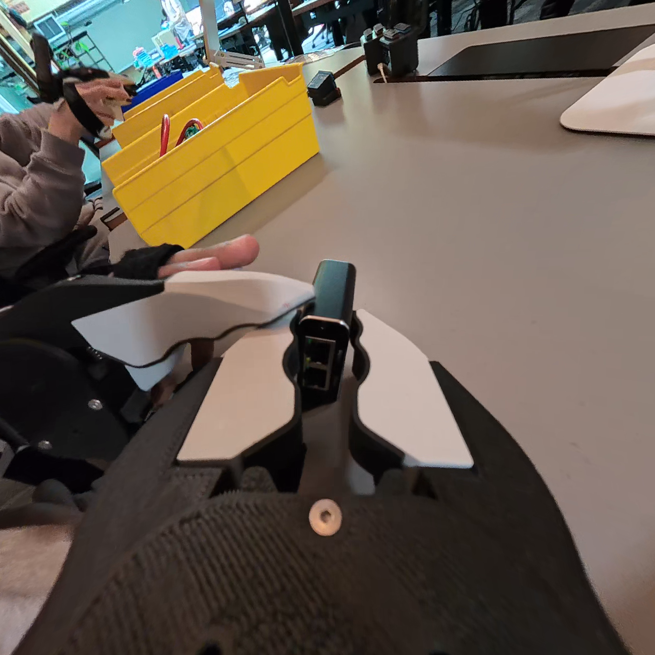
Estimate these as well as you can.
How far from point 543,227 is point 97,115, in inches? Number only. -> 34.1
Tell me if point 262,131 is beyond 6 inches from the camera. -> yep
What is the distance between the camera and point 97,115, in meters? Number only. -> 0.601
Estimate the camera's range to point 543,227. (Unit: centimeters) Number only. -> 20.7
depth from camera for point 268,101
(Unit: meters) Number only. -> 0.343
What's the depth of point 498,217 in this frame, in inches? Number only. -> 9.0
